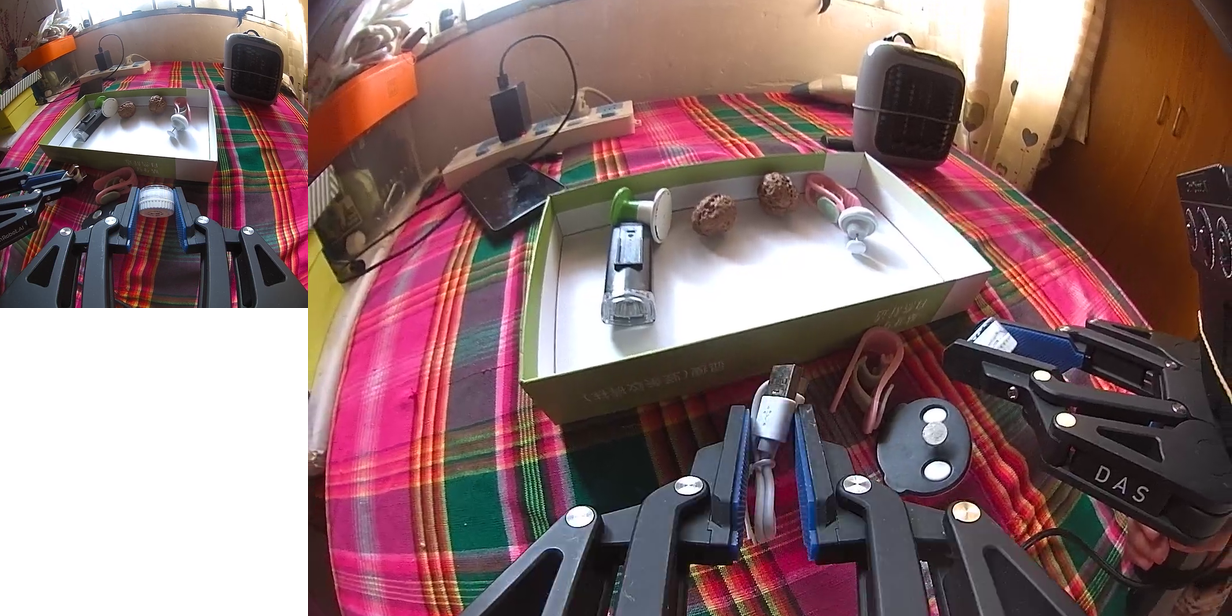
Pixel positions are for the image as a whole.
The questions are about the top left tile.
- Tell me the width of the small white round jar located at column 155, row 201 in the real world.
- 2.5 centimeters.
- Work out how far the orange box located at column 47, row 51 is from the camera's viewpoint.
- 34.8 centimeters.
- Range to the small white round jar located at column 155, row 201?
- 10.1 centimeters.
